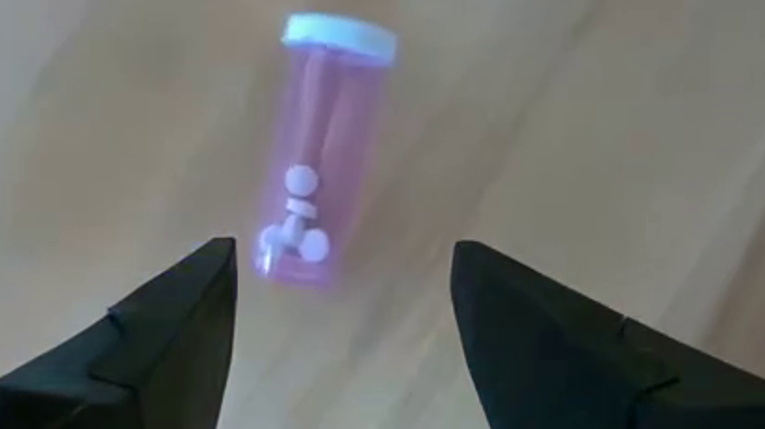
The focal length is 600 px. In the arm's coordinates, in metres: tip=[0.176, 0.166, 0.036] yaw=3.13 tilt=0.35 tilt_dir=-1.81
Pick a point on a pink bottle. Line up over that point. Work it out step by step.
Pink bottle: at (324, 145)
Going straight down, the gripper lands at: (324, 235)
Error right in the picture ≈ 0.001 m
Error up in the picture ≈ 0.024 m
Picture right, in the arm's axes = (cos(yaw), sin(yaw)) = (cos(3.13), sin(3.13)) = (-1.000, 0.012)
Picture up, in the arm's axes = (-sin(yaw), cos(yaw)) = (-0.012, -1.000)
Move = error right × picture right + error up × picture up = 0.001 × (-1.000, 0.012) + 0.024 × (-0.012, -1.000) = (-0.001, -0.024) m
Target = tip + move = (0.176, 0.166) + (-0.001, -0.024) = (0.175, 0.142) m
Distance to move = √((-0.001)² + (-0.024)²) = 0.024 m
Lined up before the move (within 0.02 m)? 0.024 ≥ 0.02, so no
